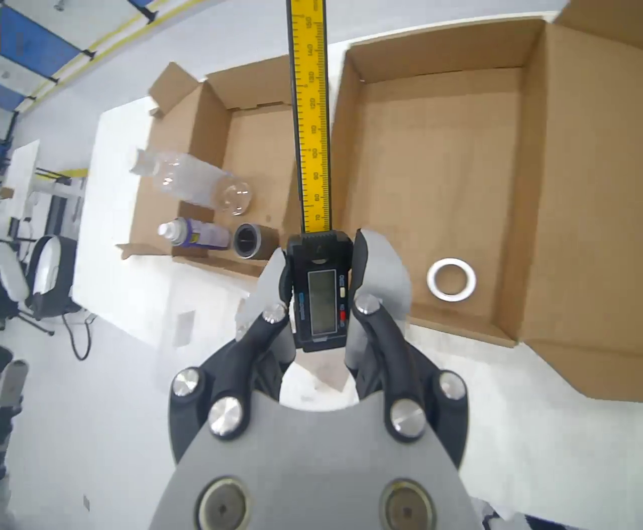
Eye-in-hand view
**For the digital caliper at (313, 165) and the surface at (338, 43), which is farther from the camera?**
surface at (338, 43)

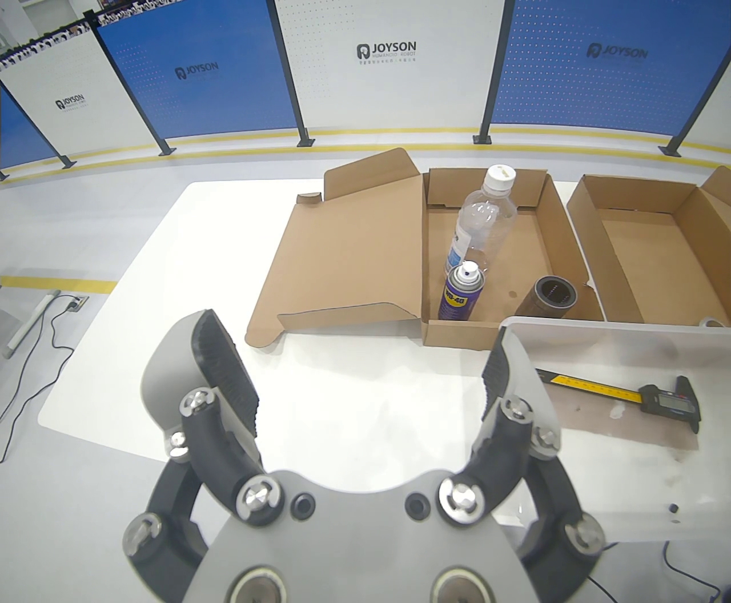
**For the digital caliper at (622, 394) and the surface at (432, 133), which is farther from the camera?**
surface at (432, 133)

